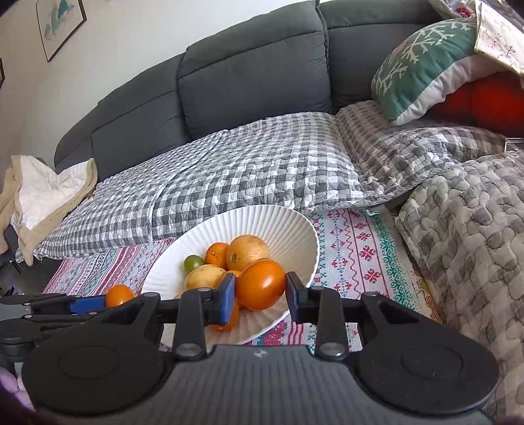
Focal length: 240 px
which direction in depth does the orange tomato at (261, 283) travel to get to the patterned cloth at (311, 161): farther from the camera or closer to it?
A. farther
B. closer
A. farther

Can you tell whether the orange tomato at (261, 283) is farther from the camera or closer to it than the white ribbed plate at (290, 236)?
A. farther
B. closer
B. closer

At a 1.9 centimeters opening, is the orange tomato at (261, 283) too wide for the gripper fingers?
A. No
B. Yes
B. Yes

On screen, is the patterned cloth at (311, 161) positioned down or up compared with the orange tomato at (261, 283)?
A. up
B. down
A. up

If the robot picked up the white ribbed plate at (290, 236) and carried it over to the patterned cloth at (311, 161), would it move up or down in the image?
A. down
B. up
B. up

